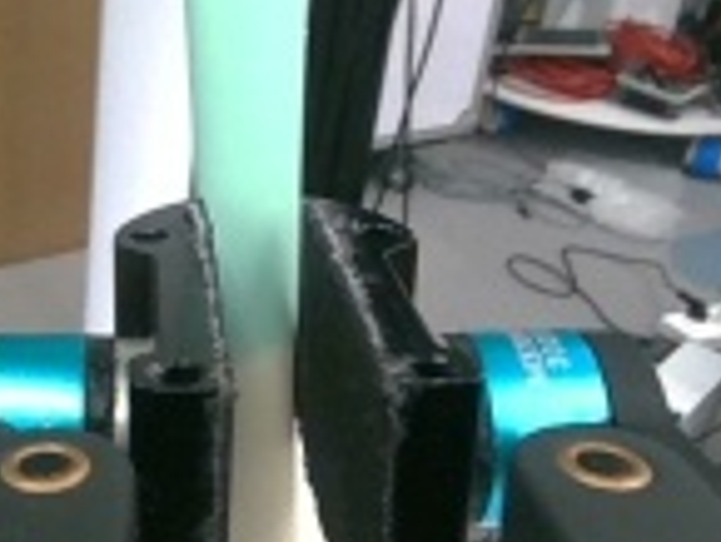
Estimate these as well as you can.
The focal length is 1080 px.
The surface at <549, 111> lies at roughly 280 cm from the camera.
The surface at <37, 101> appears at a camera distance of 183 cm.
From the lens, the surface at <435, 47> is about 247 cm away.
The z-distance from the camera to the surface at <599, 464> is 7 cm.
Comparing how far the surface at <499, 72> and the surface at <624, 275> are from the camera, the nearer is the surface at <624, 275>.
